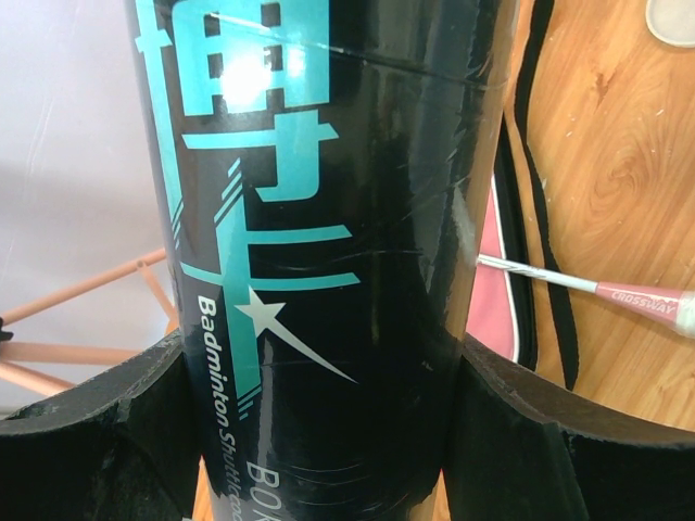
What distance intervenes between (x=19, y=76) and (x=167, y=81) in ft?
2.046

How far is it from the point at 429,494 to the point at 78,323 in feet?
2.349

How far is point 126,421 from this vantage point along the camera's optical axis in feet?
0.232

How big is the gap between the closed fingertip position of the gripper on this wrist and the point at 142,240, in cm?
62.5

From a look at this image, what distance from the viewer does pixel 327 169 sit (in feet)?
0.229

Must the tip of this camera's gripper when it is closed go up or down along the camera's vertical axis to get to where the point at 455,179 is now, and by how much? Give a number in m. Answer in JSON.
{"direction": "up", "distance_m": 0.032}

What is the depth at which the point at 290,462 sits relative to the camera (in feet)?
0.304

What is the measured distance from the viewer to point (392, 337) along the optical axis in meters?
0.084

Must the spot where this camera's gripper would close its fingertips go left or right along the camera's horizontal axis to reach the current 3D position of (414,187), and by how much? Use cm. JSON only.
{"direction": "right", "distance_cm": 1.8}

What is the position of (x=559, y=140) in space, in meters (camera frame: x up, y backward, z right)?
(0.086, -0.342, 0.151)

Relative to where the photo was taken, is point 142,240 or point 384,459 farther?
point 142,240

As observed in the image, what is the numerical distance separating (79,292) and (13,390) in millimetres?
295

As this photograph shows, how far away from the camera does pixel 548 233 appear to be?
334 mm

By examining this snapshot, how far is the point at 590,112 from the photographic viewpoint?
33.0cm

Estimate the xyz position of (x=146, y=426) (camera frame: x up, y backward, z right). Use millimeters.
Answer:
(-29, -79, -35)

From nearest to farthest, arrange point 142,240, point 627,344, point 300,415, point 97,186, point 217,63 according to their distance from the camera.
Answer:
point 217,63 < point 300,415 < point 627,344 < point 97,186 < point 142,240

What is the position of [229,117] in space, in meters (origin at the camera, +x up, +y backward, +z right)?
(0.021, -0.068, -0.017)

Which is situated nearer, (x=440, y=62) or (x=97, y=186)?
(x=440, y=62)

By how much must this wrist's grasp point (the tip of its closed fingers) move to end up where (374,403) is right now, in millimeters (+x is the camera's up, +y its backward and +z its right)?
(-8, 61, 12)

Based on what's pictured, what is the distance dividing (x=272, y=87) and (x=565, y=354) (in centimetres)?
29.8

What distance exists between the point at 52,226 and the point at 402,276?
0.674 metres

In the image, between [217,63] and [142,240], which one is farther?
[142,240]

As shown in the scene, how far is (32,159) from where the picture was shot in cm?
57.4

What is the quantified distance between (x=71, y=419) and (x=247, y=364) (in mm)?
30

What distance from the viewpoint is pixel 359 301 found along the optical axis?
79 mm

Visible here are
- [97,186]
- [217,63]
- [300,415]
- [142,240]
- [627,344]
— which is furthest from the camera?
[142,240]

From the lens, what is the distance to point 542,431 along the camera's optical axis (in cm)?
6.8
